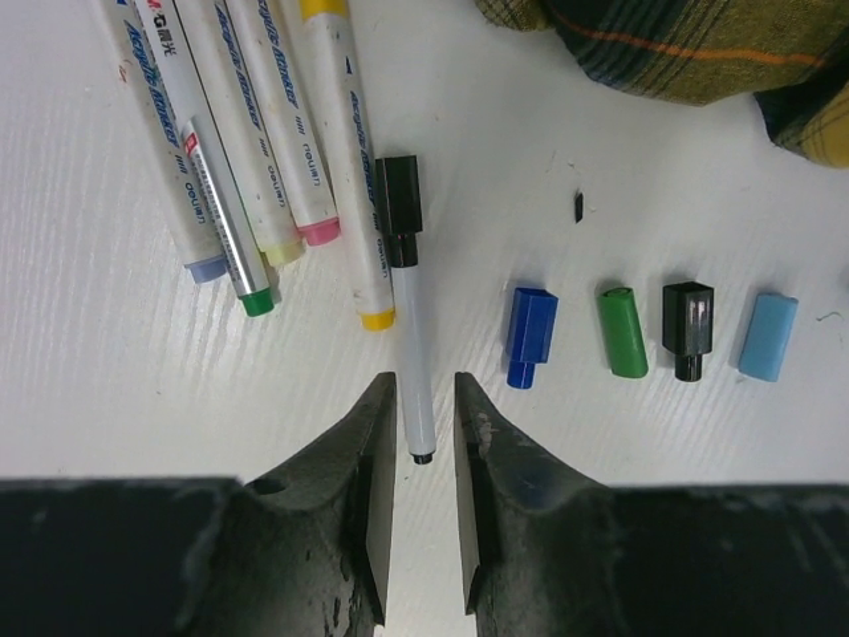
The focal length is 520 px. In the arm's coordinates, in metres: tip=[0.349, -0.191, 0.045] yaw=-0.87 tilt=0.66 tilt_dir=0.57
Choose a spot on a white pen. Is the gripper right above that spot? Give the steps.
White pen: pixel (258, 20)
Where the gripper would land: (417, 357)
Error right in the image ~ -0.043 m
Error up in the image ~ 0.100 m
Image right, in the arm's axes = (cos(yaw), sin(yaw)) = (cos(-0.87), sin(-0.87)) = (0.645, -0.764)
Image up, in the arm's axes = (-sin(yaw), cos(yaw)) = (0.764, 0.645)
Move = error right * image right + error up * image up = -0.043 * (0.645, -0.764) + 0.100 * (0.764, 0.645) = (0.049, 0.097) m
New position = tip + move = (0.349, -0.191) + (0.049, 0.097) = (0.398, -0.094) m
Length of the move = sqrt(0.049**2 + 0.097**2) = 0.109 m
Lined up (within 0.02 m)? 0.109 >= 0.02, so no
